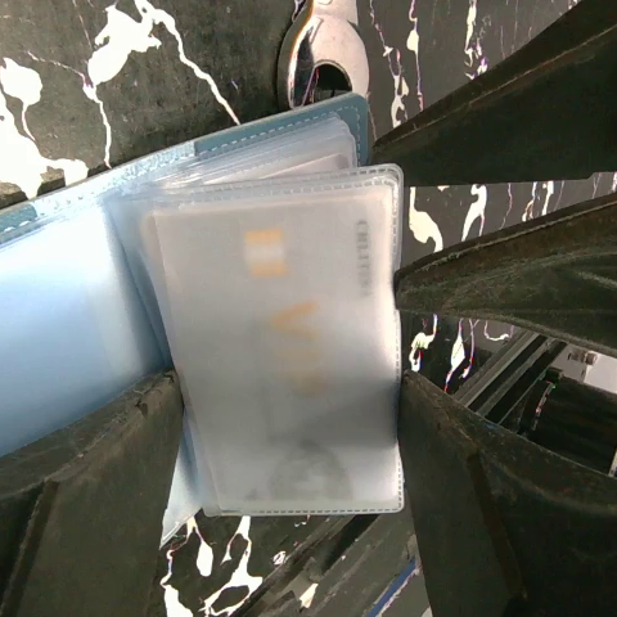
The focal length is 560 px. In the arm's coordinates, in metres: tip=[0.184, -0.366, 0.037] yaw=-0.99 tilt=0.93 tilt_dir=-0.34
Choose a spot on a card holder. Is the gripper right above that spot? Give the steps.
Card holder: pixel (271, 253)
Where the gripper would land: (285, 379)
Error right in the picture ≈ -0.014 m
Error up in the picture ≈ 0.039 m
Picture right, in the arm's axes = (cos(yaw), sin(yaw)) = (cos(-0.99), sin(-0.99)) = (0.549, -0.836)
Picture up, in the arm's axes = (-sin(yaw), cos(yaw)) = (0.836, 0.549)
Move = error right × picture right + error up × picture up = -0.014 × (0.549, -0.836) + 0.039 × (0.836, 0.549) = (0.025, 0.033) m
Target = tip + move = (0.184, -0.366) + (0.025, 0.033) = (0.209, -0.333) m
Distance to move = √(0.025² + 0.033²) = 0.041 m
Lined up (within 0.02 m)? 0.041 ≥ 0.02, so no
